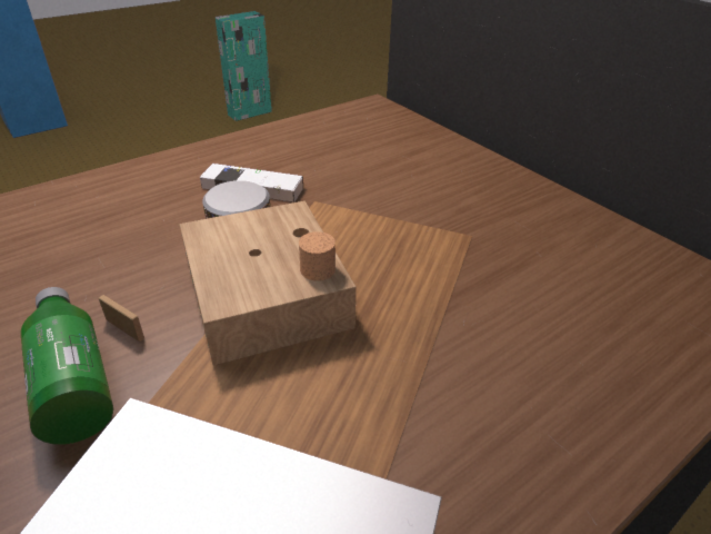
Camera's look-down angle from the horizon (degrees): 38
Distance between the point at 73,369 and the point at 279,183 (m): 0.396
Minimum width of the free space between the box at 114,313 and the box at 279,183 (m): 0.267
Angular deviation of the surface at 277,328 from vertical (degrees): 0
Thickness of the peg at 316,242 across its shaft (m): 0.035
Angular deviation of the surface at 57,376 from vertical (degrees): 88
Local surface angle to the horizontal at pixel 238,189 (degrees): 0
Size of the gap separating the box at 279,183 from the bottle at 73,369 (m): 0.275
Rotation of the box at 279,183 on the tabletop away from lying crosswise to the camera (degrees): 14
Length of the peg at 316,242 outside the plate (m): 0.034
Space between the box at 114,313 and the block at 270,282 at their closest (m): 0.057
